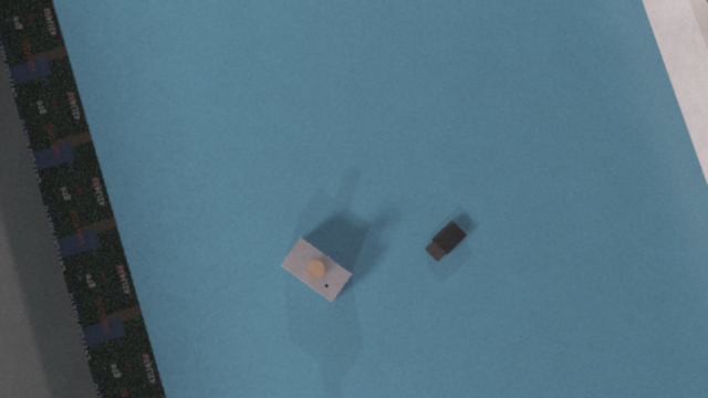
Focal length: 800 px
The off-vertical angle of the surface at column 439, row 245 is 84 deg.
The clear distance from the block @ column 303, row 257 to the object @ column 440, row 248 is 99 millimetres.
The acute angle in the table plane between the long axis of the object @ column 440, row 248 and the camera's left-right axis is 44 deg.
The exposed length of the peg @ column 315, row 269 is 36 millimetres.
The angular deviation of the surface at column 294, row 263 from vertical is 90 deg.
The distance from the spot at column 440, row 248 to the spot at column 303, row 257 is 175 millimetres.
